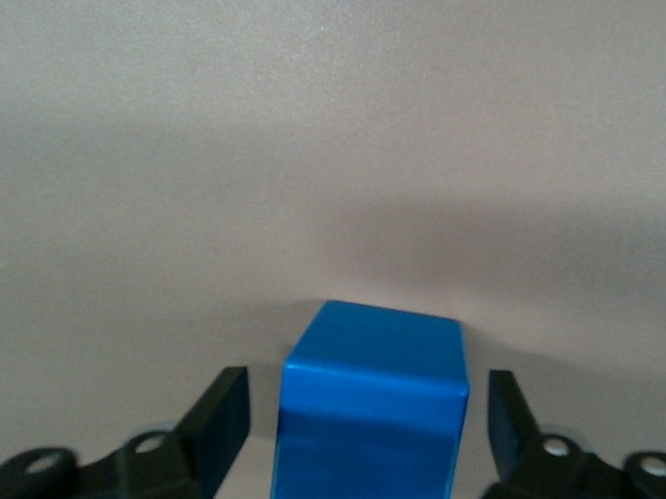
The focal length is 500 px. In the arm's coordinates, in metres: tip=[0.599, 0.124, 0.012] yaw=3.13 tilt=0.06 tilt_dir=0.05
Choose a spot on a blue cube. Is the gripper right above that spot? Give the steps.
Blue cube: pixel (371, 412)
Where the gripper would land: (373, 389)
Gap right in the image ≈ 0.004 m
Gap up in the image ≈ 0.009 m (measured parallel to the ground, though from here the point appears below the landing spot)
Image right, in the arm's axes = (cos(yaw), sin(yaw)) = (cos(3.13), sin(3.13)) = (-1.000, 0.012)
Image up, in the arm's axes = (-sin(yaw), cos(yaw)) = (-0.012, -1.000)
Move = gap right × image right + gap up × image up = 0.004 × (-1.000, 0.012) + 0.009 × (-0.012, -1.000) = (-0.004, -0.009) m
Target = tip + move = (0.599, 0.124) + (-0.004, -0.009) = (0.595, 0.115) m
Length of the move = √((-0.004)² + (-0.009)²) = 0.010 m
Lined up (within 0.02 m)? 0.010 < 0.02, so yes
